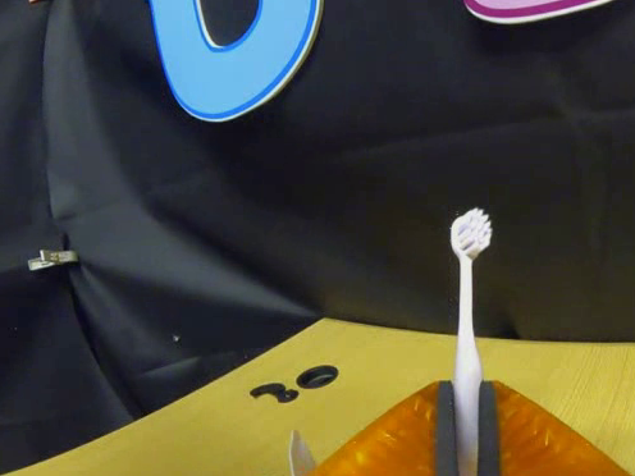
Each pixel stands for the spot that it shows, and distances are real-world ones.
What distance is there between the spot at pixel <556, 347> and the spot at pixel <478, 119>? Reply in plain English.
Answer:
Just about 0.271 meters.
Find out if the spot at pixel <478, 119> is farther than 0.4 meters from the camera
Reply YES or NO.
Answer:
NO.
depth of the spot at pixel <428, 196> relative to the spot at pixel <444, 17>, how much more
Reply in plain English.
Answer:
Roughly 0.104 meters.
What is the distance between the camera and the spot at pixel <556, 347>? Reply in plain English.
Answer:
The depth is 0.350 meters.
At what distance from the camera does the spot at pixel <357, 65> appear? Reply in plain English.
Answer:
0.302 meters from the camera.
